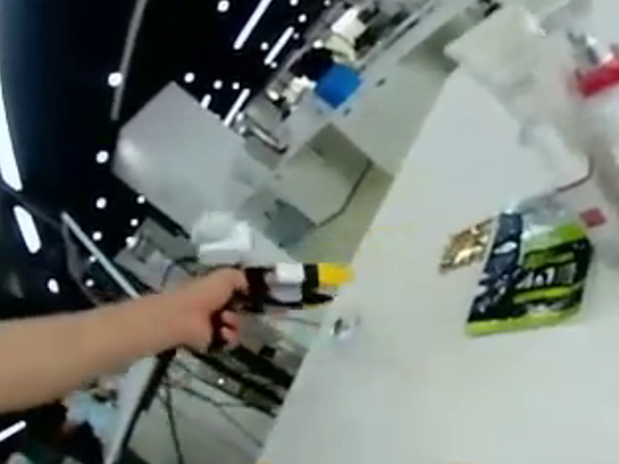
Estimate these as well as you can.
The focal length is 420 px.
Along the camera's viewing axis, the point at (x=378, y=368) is 1.4 feet out.
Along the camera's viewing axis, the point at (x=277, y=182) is 13.0 feet out.
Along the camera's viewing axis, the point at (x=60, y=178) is 13.6 feet out.
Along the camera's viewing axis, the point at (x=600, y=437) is 0.6 feet out.
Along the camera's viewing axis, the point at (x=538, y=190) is 1.3 feet out.
